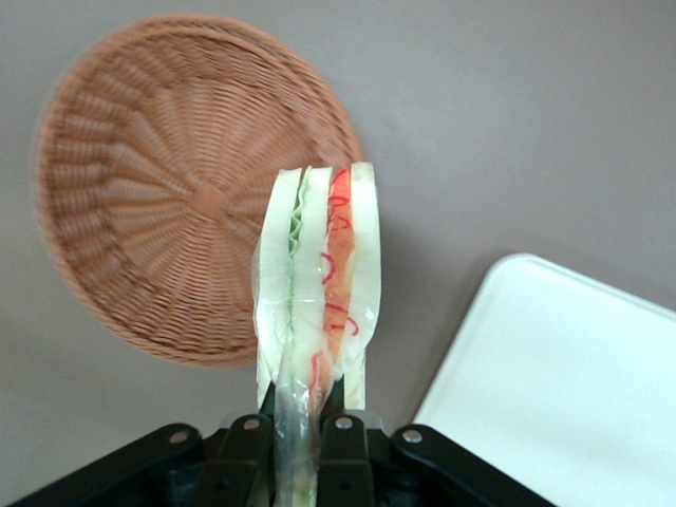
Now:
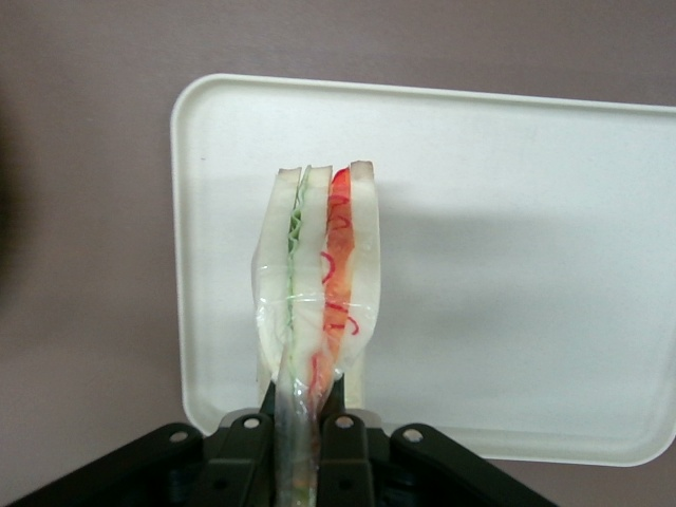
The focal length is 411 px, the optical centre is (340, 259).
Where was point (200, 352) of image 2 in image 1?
[425, 416]
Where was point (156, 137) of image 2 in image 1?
[467, 272]
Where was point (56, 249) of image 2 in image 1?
hidden
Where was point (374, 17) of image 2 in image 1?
[646, 250]
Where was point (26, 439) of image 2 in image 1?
hidden
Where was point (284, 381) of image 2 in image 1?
moved
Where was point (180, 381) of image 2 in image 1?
hidden
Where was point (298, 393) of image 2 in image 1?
moved
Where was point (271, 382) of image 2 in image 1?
on the gripper
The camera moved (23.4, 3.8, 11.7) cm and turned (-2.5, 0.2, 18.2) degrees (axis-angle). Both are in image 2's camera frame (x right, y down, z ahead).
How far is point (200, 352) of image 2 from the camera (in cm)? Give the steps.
Same point in image 1: (425, 416)
Lens distortion: small
With the camera's turn undone = (425, 416) rotated by (2.5, -0.2, -18.2) degrees = (464, 363)
Shift in x = 464 − 200 = 264 px
Pixels from centre = 464 − 340 = 124 px
Depth = (focal length × move right − pixels from centre × move ahead) / shift = (411 × 23.4 − 124 × 11.7) / 264 = (9617.4 − 1450.8) / 264 = 8166.6 / 264 = 30.9 cm
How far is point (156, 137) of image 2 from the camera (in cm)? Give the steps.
Same point in image 1: (467, 272)
Lens distortion: small
With the camera's turn undone = (467, 272) rotated by (2.5, -0.2, -18.2) degrees = (461, 214)
Shift in x = 461 − 156 = 305 px
Pixels from centre = 461 − 340 = 121 px
Depth = (focal length × move right − pixels from centre × move ahead) / shift = (411 × 23.4 − 121 × 11.7) / 305 = (9617.4 − 1415.7) / 305 = 8201.7 / 305 = 26.9 cm
